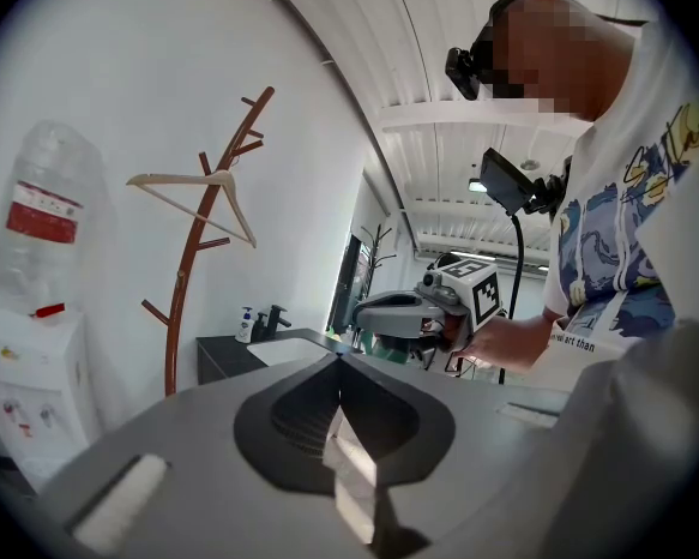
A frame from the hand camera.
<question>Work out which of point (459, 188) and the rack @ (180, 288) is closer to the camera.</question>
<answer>The rack @ (180, 288).</answer>
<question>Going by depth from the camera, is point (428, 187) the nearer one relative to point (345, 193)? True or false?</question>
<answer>False.</answer>
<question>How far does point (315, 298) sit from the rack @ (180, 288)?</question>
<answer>1.05m.</answer>
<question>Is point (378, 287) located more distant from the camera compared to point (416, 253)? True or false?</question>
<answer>False.</answer>
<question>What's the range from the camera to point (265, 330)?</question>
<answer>0.94m.</answer>
